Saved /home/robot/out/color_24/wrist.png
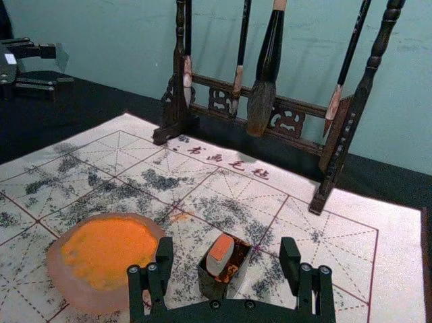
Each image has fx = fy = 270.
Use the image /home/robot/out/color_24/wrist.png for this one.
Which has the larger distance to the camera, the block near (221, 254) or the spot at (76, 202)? the spot at (76, 202)
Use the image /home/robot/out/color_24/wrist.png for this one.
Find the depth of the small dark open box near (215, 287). approximately 0.191 metres
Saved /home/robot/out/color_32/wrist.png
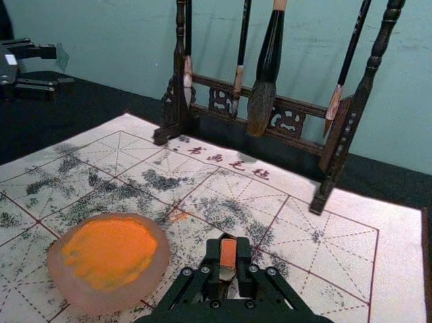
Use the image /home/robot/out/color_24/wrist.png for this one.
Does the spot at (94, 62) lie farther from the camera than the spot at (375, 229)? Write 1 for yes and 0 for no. 1
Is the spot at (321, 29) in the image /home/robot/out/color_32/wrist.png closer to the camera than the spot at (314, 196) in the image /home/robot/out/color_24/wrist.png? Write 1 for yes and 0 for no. 0
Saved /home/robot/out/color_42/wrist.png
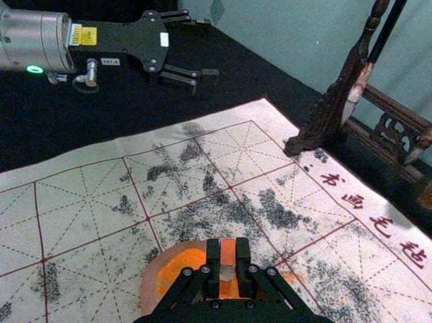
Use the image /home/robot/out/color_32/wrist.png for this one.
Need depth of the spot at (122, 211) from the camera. approximately 0.291 metres
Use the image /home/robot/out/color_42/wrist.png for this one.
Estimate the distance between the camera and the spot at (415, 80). approximately 0.338 metres
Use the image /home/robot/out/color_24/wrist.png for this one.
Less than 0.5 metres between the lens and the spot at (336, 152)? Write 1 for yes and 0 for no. 1
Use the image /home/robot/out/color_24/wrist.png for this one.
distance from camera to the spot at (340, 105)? approximately 0.283 metres
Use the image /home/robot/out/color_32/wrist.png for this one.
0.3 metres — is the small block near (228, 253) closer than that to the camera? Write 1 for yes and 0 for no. 1
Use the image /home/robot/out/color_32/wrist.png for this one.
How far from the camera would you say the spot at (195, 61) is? approximately 0.506 metres
